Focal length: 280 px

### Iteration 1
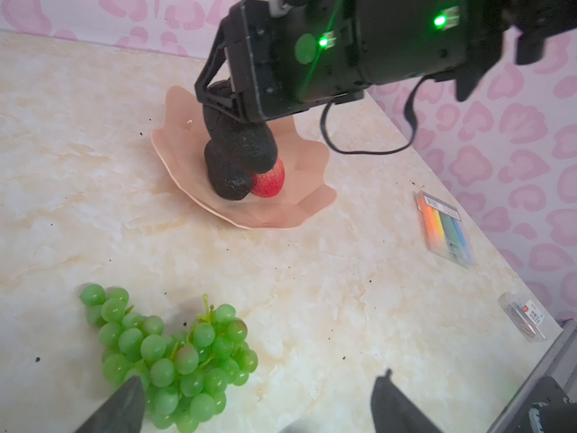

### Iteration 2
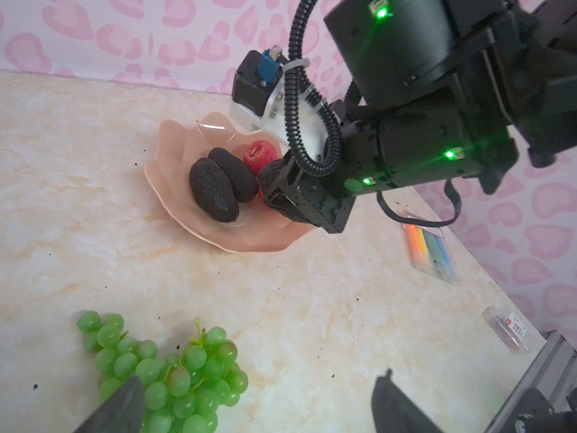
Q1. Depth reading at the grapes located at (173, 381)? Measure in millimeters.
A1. 219

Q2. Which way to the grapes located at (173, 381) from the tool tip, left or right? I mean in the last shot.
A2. left

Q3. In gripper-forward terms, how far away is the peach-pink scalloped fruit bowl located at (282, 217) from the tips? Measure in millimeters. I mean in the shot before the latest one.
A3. 273

